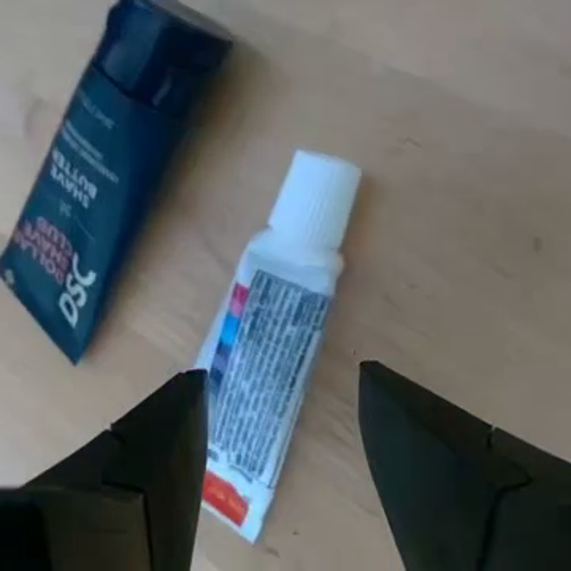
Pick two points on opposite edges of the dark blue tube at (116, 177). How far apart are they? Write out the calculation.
Physical size ≈ 3.3 cm
Edge pixels: (50, 146), (156, 197)
Size in pixels = √((156 - 50)² + (197 - 146)²) = 118 px
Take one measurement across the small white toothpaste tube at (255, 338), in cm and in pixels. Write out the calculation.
Physical size ≈ 2.6 cm
Edge pixels: (213, 325), (316, 357)
Size in pixels = √((316 - 213)² + (357 - 325)²) = 108 px
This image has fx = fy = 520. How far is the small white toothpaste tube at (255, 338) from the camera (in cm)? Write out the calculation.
Depth = focal length × physical size / size in pixels = 520 × 2.6 / 108 = 12.5 cm
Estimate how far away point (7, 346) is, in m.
0.181
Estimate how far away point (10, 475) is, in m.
0.186
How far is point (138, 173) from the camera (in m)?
0.129
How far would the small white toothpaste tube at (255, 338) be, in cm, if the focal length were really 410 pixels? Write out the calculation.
Depth = focal length × physical size / size in pixels = 410 × 2.6 / 108 = 9.9 cm
